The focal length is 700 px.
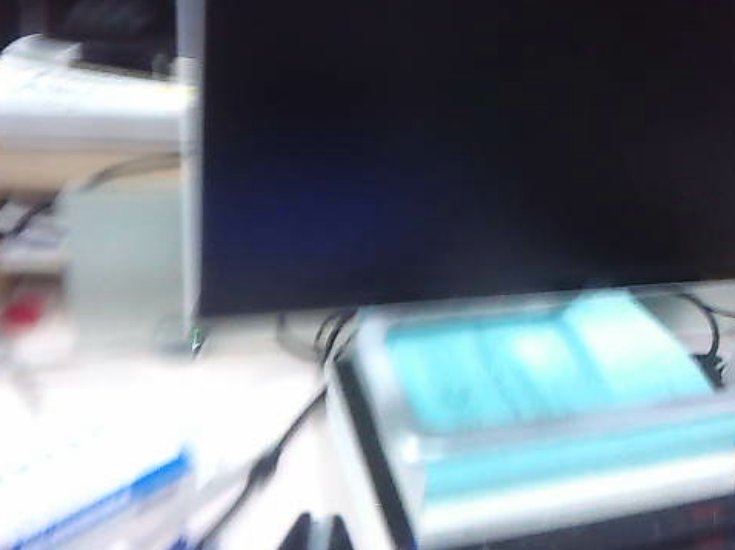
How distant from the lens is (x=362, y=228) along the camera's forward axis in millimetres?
393

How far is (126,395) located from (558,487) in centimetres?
36.4

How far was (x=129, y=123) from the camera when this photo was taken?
0.659m

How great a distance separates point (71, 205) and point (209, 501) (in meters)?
0.259

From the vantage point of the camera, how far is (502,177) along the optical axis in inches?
15.85

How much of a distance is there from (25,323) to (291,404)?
0.270 meters

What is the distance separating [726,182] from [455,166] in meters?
0.196

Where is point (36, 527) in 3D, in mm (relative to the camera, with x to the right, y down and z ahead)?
(-217, 166, 476)

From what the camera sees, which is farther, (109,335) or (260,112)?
(109,335)

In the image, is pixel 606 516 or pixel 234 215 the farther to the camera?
pixel 606 516

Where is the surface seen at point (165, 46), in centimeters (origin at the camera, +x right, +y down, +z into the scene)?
(-18.2, -20.7, 62.9)

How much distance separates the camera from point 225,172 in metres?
0.346

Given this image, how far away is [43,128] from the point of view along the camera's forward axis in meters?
0.650

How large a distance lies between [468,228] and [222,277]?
0.481 ft

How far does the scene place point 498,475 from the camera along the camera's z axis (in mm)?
454

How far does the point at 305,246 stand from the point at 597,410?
0.255 meters

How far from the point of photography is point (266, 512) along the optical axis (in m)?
0.528

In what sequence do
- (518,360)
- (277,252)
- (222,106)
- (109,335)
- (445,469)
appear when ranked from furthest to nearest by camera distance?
(109,335)
(518,360)
(445,469)
(277,252)
(222,106)

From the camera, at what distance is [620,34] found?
0.372 metres

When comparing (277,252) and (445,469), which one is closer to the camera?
(277,252)

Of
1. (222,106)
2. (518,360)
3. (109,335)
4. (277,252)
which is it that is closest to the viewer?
(222,106)

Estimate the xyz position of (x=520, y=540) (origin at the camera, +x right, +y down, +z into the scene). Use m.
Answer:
(0.101, 0.175, 0.469)

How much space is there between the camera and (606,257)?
460 millimetres
